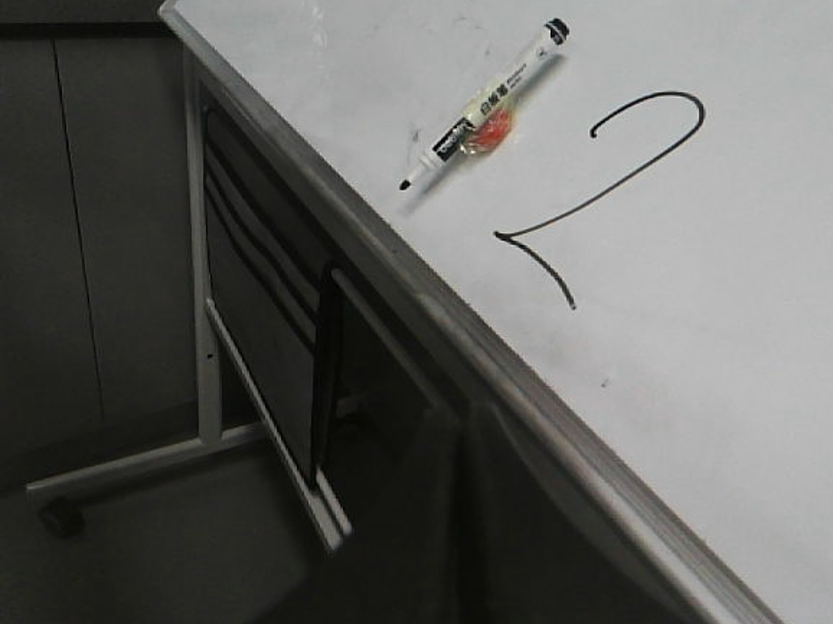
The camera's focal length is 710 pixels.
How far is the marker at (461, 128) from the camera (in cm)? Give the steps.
True size ≈ 13.8 cm
Opposite edges: (401, 189), (565, 25)
Apparent size = √((565 - 401)² + (189 - 25)²) = 232 px
Depth = focal length · true size / apparent size = 710 · 13.8 / 232 = 42.2 cm
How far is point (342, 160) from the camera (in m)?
0.52
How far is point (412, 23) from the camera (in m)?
0.55
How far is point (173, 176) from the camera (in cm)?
104.1
